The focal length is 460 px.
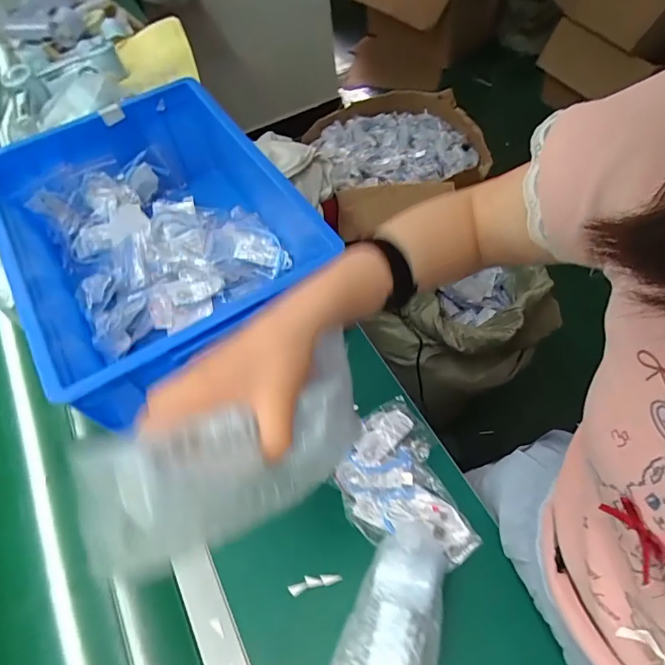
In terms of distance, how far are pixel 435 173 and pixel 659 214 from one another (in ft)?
4.195

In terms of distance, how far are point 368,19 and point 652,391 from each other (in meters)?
2.632

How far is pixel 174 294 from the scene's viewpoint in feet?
2.288

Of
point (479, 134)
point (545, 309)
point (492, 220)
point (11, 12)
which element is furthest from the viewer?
point (479, 134)

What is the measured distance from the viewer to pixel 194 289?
0.706 m

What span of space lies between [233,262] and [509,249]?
451 mm

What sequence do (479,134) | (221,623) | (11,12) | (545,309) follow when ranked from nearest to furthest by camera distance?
(221,623)
(545,309)
(11,12)
(479,134)

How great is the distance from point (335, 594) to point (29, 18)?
51.21 inches

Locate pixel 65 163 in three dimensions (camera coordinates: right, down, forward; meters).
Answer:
(-0.404, -0.256, 0.740)

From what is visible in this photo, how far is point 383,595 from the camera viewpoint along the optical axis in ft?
1.427

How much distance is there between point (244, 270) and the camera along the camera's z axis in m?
0.715

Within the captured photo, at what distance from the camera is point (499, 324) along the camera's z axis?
36.48 inches

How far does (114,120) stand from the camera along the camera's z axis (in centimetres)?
73.9

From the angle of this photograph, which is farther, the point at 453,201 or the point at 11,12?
the point at 11,12

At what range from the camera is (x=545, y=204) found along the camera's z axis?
27.3 centimetres

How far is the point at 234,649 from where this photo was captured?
1.553 feet

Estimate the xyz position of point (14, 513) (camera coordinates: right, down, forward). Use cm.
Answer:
(-61.4, 35.2, 91.9)

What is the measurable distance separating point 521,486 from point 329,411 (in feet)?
0.833

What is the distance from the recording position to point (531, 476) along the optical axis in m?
0.444

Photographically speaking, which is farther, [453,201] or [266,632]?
[266,632]

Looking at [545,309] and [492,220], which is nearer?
[492,220]

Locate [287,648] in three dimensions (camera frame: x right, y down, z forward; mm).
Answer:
(-48, 343, 489)

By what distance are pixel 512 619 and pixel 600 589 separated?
24.0cm
